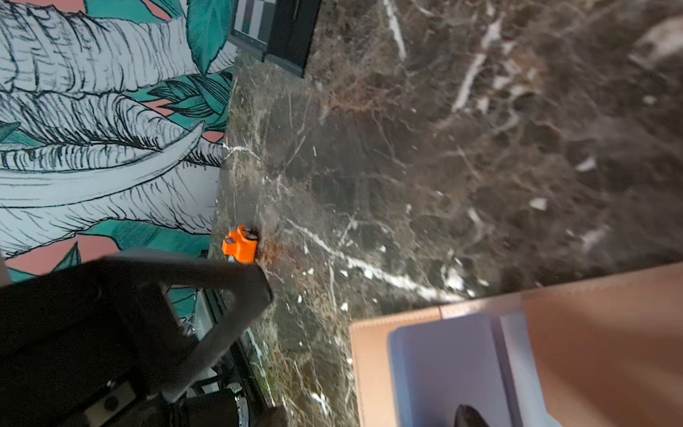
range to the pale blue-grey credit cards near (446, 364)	9 cm.
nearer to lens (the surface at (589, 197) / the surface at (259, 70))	The surface at (589, 197).
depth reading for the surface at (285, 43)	29 cm.
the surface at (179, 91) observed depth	51 cm.
